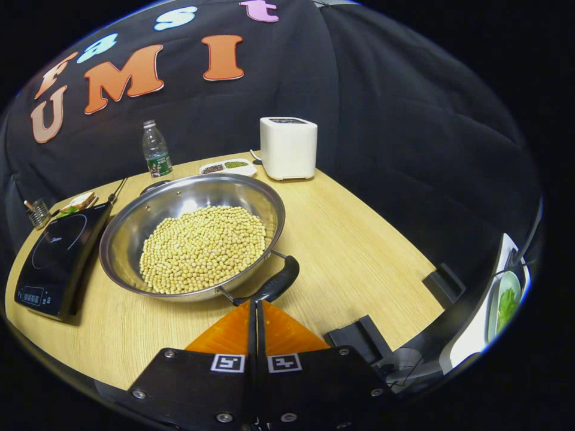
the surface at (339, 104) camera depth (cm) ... 83.1
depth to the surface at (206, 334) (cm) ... 8.1
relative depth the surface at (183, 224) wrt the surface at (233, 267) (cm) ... 6.4
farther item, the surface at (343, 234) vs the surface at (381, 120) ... surface at (381, 120)
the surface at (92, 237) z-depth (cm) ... 20.2
